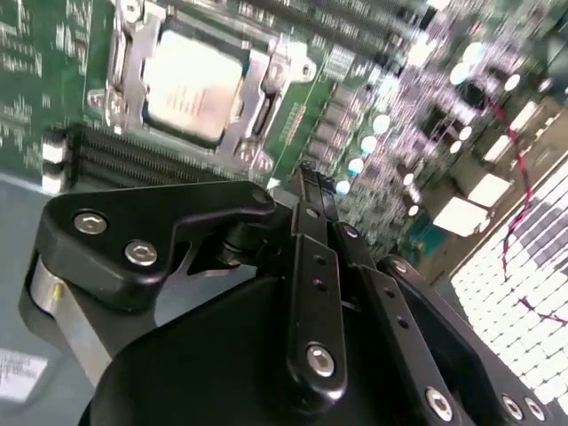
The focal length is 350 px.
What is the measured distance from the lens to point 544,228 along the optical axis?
150 mm

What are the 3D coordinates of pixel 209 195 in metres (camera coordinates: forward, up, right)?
(0.100, 0.004, -0.021)

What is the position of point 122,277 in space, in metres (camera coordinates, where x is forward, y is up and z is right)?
(0.065, -0.012, -0.030)

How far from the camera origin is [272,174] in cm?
20.4

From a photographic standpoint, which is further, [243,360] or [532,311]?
[532,311]

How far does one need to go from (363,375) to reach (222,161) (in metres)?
0.149

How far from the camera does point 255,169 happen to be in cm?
20.2

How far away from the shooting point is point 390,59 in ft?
0.519

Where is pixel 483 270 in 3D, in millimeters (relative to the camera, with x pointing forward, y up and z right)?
(175, -30, 101)

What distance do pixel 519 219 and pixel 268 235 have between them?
0.127 metres

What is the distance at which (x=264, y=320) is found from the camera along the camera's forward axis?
0.075 meters

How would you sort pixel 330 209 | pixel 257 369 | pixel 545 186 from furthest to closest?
pixel 545 186, pixel 330 209, pixel 257 369

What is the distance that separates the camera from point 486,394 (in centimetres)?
7.8

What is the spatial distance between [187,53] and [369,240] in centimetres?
15.1

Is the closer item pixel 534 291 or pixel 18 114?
pixel 534 291

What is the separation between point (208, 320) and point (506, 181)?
164mm

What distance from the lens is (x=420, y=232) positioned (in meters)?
0.220

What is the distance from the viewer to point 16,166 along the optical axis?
20.7 centimetres

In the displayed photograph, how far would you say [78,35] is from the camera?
0.165m

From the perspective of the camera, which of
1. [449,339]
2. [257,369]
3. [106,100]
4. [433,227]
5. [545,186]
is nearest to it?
[257,369]

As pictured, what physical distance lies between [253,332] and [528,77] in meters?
0.179

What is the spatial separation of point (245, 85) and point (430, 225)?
13.5 cm
